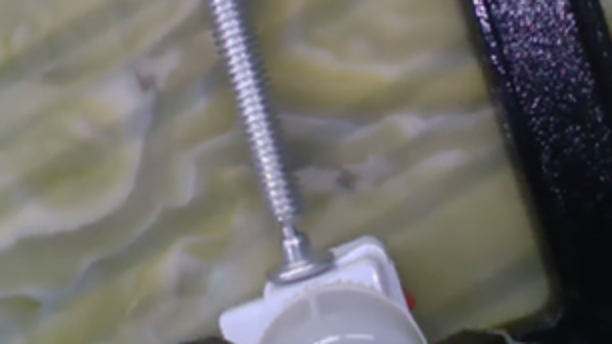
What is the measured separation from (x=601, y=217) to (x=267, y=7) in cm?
14.0

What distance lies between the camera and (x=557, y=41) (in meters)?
0.31

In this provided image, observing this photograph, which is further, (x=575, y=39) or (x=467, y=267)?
(x=467, y=267)

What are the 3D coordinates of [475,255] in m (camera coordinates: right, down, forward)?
(0.062, 0.030, 0.330)

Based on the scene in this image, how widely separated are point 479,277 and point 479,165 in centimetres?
4.1

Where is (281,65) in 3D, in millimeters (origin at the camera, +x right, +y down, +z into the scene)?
(-9, -39, 328)

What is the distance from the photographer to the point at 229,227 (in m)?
0.34

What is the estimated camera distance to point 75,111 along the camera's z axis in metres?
0.34

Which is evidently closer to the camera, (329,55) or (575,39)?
(575,39)

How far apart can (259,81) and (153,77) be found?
1.80 inches

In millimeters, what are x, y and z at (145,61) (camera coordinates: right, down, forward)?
(-59, -41, 332)

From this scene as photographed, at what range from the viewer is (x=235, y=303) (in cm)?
33.7

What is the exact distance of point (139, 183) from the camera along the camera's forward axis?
336mm

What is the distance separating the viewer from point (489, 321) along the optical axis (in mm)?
332

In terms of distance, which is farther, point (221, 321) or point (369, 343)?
point (221, 321)

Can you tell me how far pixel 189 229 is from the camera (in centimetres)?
33.6

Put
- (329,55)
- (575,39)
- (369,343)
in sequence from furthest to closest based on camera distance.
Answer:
(329,55) → (575,39) → (369,343)

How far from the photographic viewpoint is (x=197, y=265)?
0.34 meters

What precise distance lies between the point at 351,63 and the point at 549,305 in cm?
11.3

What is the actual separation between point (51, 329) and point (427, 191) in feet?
0.48

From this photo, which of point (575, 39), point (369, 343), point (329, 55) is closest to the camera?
point (369, 343)

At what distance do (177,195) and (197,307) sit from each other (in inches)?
1.63

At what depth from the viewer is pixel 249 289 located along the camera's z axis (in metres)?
0.34
